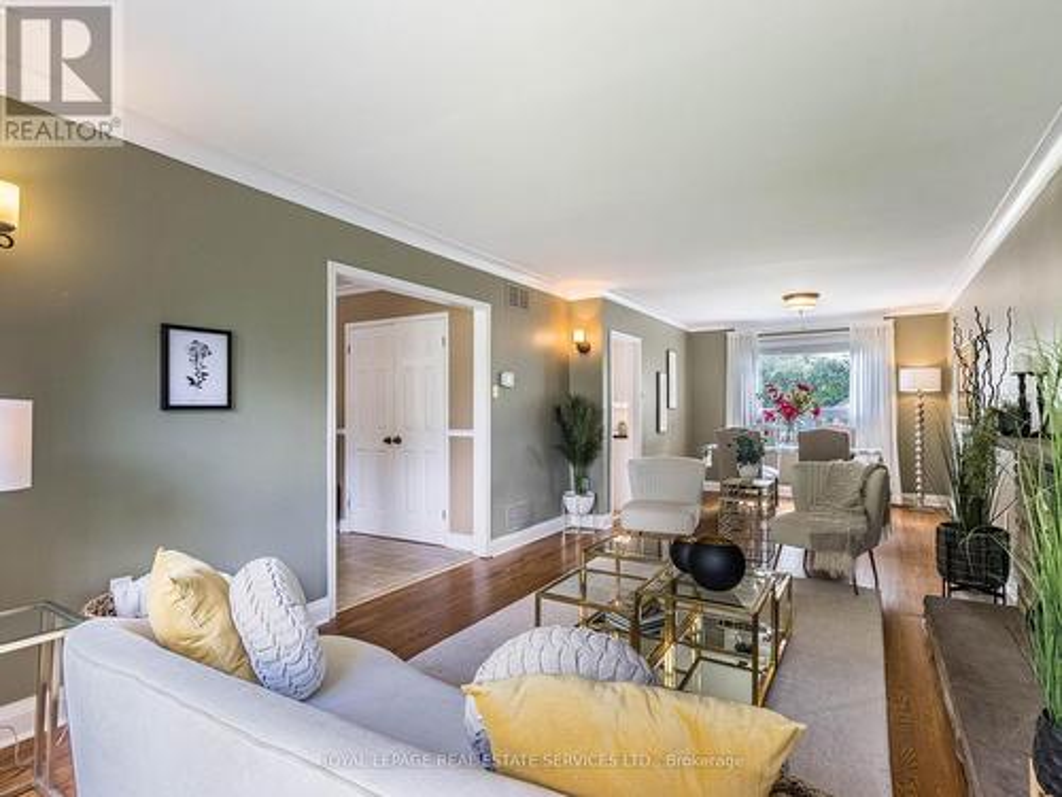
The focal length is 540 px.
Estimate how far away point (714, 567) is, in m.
2.332
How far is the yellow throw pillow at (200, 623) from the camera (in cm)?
132.2
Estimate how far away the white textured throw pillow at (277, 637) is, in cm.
137.3
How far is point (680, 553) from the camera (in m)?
2.483
